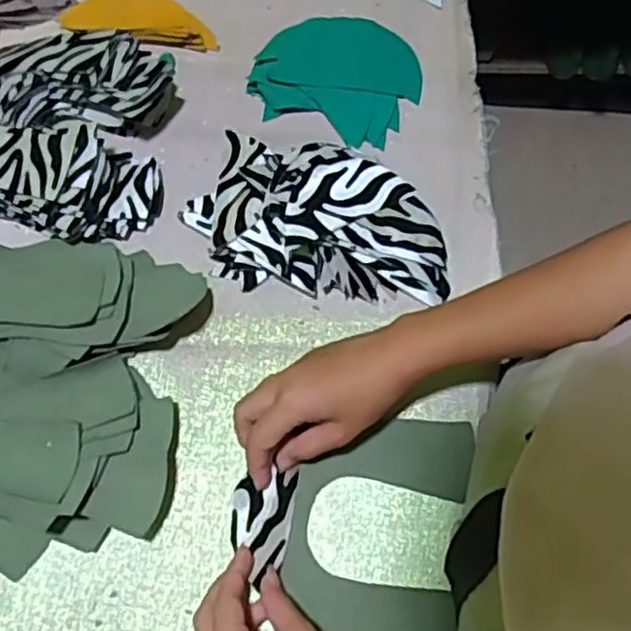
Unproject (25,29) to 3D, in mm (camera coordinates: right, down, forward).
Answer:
(-266, -262, 627)

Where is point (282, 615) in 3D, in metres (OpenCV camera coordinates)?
(-0.020, 0.175, 0.449)

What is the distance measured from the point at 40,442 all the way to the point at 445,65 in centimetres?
45.4

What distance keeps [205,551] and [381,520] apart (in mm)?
118

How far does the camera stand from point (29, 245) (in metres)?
0.558

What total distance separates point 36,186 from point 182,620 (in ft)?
1.036

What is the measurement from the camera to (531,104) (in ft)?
4.780

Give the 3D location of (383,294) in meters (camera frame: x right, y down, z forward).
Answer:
(0.052, -0.017, 0.549)

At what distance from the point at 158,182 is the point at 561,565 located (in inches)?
16.58

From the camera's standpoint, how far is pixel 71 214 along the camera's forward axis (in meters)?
0.533

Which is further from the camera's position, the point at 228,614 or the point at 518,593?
the point at 228,614

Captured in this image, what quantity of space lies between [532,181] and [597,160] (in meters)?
0.139

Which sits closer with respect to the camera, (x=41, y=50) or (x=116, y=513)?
(x=116, y=513)

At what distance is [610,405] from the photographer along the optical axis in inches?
10.24

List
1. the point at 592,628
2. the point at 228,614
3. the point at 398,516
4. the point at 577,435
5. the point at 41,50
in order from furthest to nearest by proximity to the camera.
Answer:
the point at 41,50, the point at 398,516, the point at 228,614, the point at 577,435, the point at 592,628

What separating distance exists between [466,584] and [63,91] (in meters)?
0.466

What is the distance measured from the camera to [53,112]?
58.2 cm

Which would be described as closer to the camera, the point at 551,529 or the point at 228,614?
the point at 551,529

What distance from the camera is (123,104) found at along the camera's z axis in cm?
54.4

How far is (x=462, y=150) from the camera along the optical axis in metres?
0.592

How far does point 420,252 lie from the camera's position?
1.782 feet

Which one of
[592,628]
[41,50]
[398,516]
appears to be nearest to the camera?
[592,628]

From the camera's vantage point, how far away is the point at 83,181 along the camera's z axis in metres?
0.528
